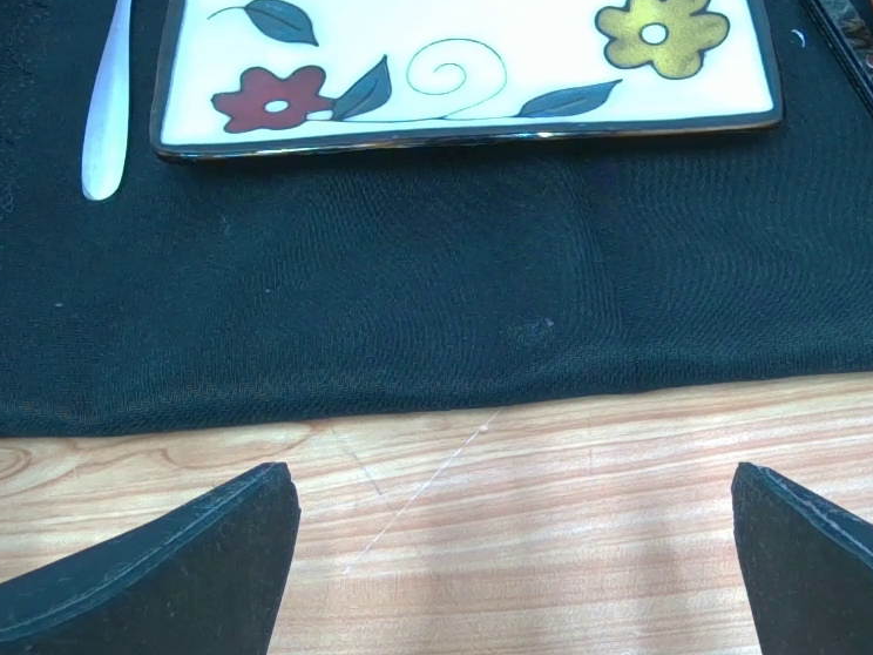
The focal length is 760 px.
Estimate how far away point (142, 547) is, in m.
0.099
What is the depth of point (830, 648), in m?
0.103
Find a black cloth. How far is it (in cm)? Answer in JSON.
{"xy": [568, 315], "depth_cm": 22.9}
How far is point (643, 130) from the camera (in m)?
0.246
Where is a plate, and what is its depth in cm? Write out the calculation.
Pixel: (462, 51)
Edge pixels: (158, 68), (776, 68)
Size in pixels = 776 - 158 = 618 px
Physical size: about 21.3 cm
Depth = focal length * physical size / size in pixels = 760 * 21.3 / 618 = 26.2 cm
